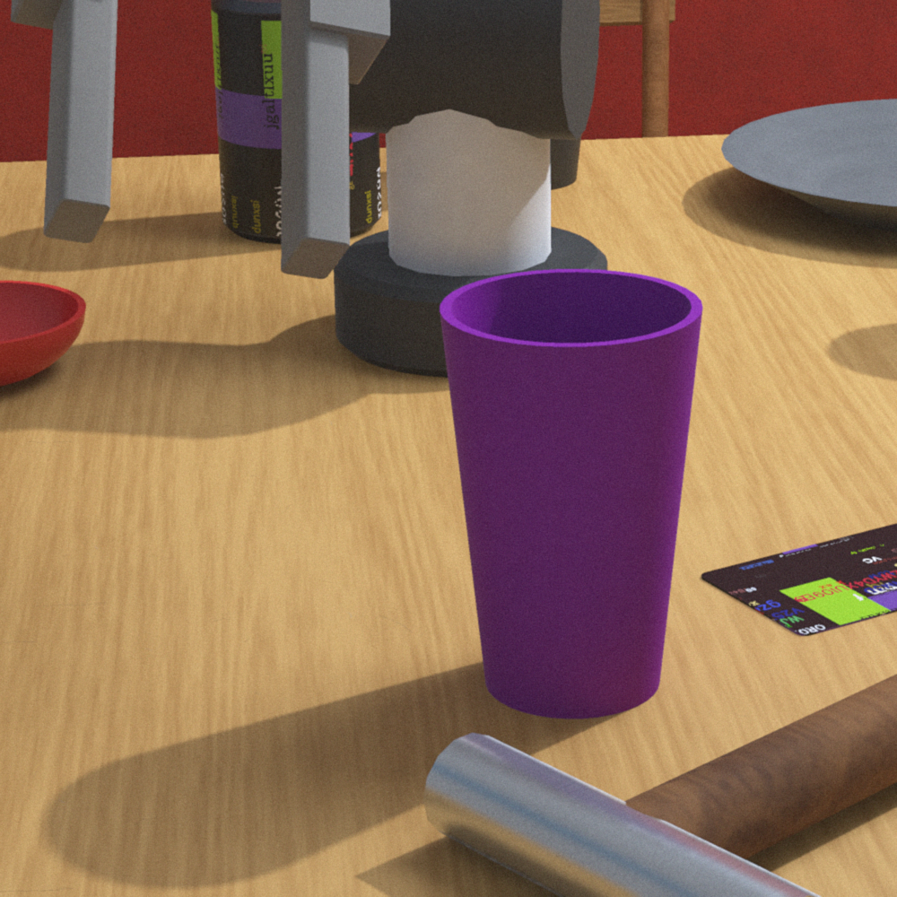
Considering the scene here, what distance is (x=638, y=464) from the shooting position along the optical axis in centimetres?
67.7

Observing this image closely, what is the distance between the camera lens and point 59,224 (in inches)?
26.66

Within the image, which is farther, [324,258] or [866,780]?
[324,258]

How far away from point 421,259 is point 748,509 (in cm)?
20.2

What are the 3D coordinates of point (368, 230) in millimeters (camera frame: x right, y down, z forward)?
(-37, -101, 1183)

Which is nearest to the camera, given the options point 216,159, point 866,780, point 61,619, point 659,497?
point 866,780

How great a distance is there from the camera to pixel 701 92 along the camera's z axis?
128.37 inches

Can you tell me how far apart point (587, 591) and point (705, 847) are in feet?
0.390

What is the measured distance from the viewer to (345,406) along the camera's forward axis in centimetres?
95.4

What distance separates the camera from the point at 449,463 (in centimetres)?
89.6

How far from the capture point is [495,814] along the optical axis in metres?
0.617

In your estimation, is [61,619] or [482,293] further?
[61,619]

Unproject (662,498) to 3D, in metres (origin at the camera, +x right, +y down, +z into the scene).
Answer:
(0.058, 0.013, 0.689)

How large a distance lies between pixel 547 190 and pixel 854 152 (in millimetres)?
317

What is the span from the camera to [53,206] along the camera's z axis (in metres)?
0.673

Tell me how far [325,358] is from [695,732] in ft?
1.150

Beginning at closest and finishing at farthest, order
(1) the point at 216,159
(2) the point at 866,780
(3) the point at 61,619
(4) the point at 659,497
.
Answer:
(2) the point at 866,780
(4) the point at 659,497
(3) the point at 61,619
(1) the point at 216,159

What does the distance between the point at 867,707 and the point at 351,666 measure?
16.1 centimetres

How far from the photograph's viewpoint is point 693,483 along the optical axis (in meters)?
0.872

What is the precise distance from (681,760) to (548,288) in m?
0.138

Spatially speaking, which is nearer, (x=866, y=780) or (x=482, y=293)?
(x=866, y=780)

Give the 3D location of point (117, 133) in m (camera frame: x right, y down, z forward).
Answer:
(-0.417, -0.397, 3.226)

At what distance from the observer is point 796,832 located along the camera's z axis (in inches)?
25.03
